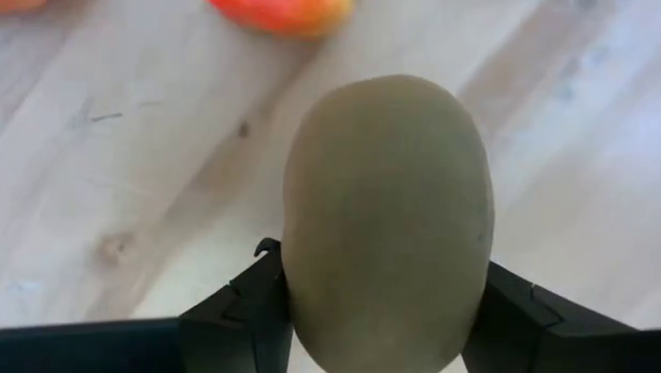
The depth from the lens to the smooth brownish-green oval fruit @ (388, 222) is 6.6 cm.
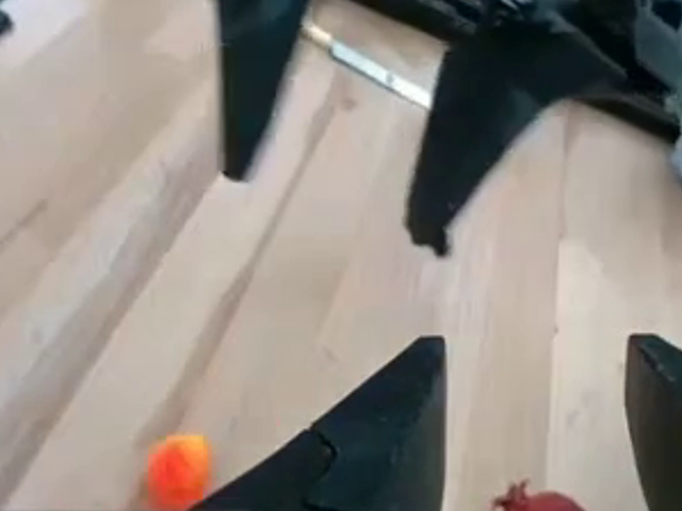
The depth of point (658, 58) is 21.2 cm.
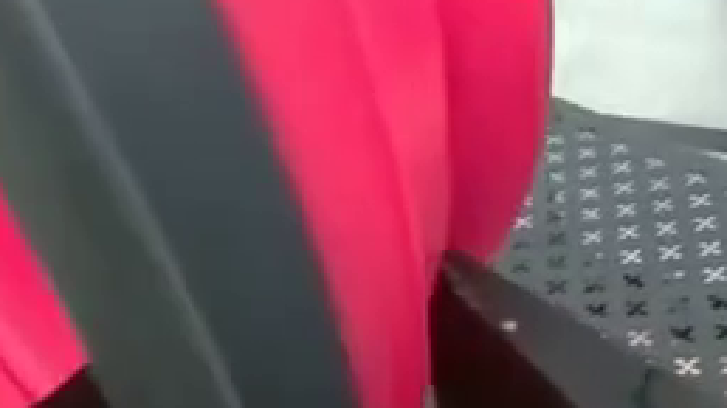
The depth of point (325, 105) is 6.3 cm.
